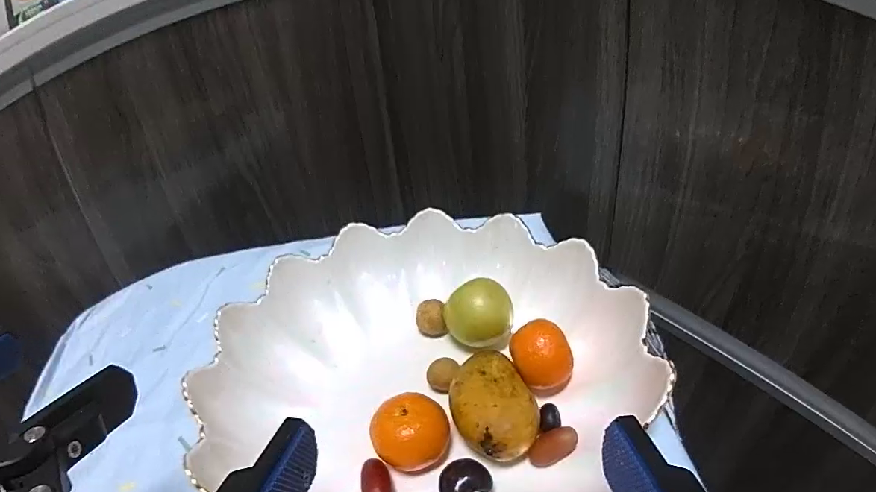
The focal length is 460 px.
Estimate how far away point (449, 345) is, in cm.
33.8
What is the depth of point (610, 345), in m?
0.28
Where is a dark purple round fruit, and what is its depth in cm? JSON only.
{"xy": [466, 483], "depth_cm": 22.8}
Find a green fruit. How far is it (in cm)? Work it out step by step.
Pixel: (479, 311)
Endpoints: (444, 312), (512, 312)
Apparent span = 512 - 444 = 68 px
Real span ≈ 4.6 cm
Depth = focal length × real span / apparent span = 460 × 4.6 / 68 = 31.1 cm
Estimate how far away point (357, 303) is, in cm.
35.3
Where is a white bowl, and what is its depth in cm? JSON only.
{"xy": [330, 342], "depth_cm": 33.8}
